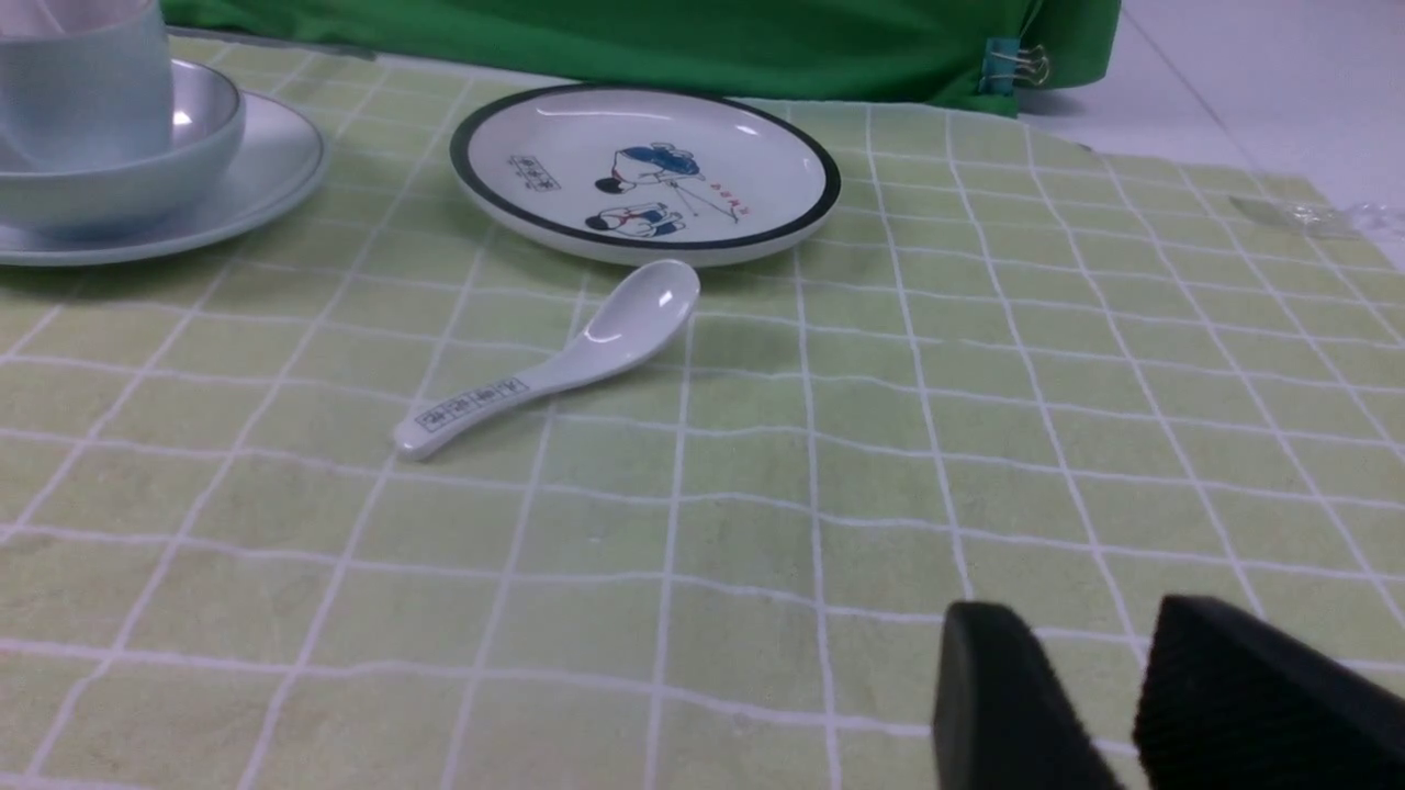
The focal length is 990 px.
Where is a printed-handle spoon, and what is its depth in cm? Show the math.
Pixel: (561, 362)
Edge pixels: (415, 458), (698, 278)
Size in the image = √((698 - 415)² + (458 - 278)²) = 335 px
Physical size ≈ 12.5 cm
Distance = focal length × physical size / size in the image = 990 × 12.5 / 335 = 36.9 cm
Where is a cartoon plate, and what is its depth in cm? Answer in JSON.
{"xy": [649, 171], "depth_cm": 51.3}
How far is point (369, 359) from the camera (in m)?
0.375
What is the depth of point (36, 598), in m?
0.274
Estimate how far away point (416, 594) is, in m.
0.290
